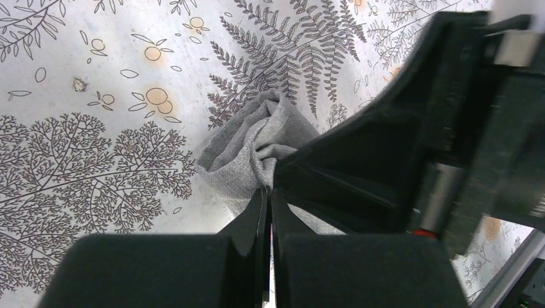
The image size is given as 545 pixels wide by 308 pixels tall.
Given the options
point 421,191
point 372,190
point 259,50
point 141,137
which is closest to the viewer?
point 421,191

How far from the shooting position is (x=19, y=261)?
0.13m

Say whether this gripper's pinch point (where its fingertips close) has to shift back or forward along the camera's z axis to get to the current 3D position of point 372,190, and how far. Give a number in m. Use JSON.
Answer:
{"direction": "back", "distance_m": 0.020}

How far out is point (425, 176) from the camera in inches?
4.12

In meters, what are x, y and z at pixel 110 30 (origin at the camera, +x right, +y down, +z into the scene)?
(-0.087, -0.068, 0.146)

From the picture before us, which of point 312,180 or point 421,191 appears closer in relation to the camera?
point 421,191

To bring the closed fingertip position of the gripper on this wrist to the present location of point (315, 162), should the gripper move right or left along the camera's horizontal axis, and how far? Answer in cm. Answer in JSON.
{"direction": "right", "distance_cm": 2.3}

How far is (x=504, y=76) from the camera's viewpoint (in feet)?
0.29

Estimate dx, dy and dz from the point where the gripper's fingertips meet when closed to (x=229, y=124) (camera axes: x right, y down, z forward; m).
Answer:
(-0.026, -0.039, 0.028)

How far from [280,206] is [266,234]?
0.067ft

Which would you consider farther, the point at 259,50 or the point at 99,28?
the point at 259,50

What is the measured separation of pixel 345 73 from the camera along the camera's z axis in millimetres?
224

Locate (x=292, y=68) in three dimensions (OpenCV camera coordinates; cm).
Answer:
(1.3, -6.4, 20.0)

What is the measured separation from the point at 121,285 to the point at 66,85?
0.15 meters

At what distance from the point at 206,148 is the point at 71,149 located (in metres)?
0.07

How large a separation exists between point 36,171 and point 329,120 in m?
0.18

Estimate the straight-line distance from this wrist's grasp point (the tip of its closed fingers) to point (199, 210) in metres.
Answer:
0.05

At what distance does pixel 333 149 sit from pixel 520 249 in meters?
0.43

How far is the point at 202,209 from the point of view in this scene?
0.17m

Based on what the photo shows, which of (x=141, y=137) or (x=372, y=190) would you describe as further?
(x=141, y=137)

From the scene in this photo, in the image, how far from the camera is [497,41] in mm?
85

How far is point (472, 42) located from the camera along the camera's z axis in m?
0.09

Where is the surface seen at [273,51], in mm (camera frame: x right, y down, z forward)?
(0, -74, 193)

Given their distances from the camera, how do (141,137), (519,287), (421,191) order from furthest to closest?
(519,287)
(141,137)
(421,191)

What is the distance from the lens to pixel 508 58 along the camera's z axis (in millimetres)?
79

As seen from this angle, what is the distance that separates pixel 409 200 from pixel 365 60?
159mm

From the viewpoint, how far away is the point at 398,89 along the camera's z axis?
0.11m
